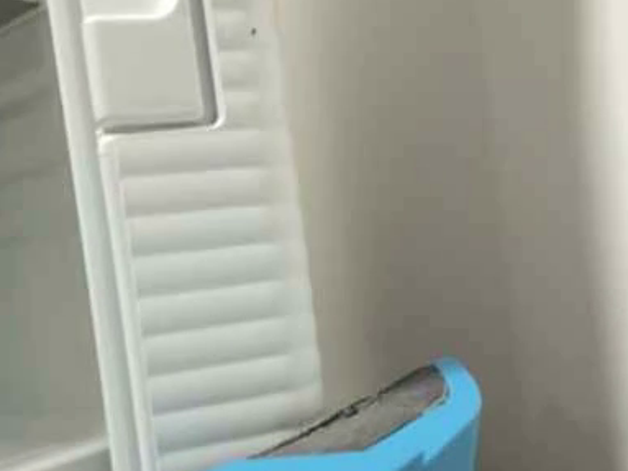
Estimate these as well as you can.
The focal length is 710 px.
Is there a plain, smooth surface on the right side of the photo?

Yes, the right side shows a plain, smooth surface.

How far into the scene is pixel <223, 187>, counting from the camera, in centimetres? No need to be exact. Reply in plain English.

Seen from the camera, pixel <223, 187> lies at a depth of 13 cm.

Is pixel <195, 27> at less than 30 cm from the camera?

Yes

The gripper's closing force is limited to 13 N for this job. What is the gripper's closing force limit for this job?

13 N

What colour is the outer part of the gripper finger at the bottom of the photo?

The outer part of the gripper finger is bright blue.

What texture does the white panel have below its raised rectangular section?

Horizontal ridges

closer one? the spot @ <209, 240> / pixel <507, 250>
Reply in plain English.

Depth-wise, of the spot @ <209, 240> and pixel <507, 250>, the nearer is the spot @ <209, 240>.

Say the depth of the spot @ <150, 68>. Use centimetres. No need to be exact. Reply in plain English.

The distance from the camera to the spot @ <150, 68> is 13 cm.

